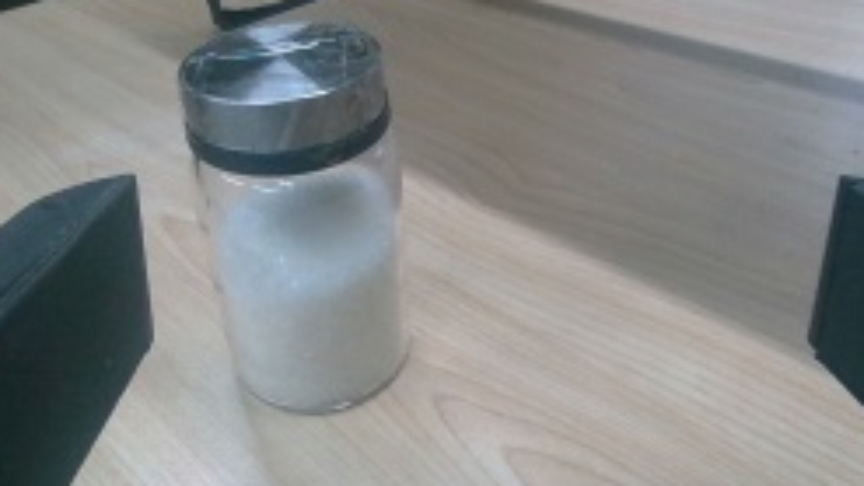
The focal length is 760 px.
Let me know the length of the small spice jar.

12.5 cm

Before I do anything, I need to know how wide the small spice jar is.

5.9 cm

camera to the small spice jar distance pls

20.7 cm

